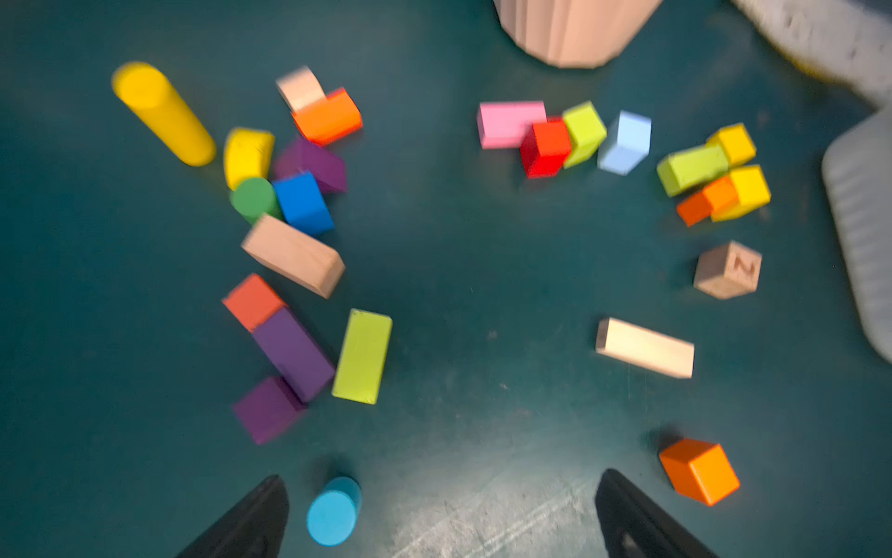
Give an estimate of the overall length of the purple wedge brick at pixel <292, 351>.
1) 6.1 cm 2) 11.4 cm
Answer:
1
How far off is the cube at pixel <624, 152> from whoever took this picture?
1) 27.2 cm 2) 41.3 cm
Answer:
1
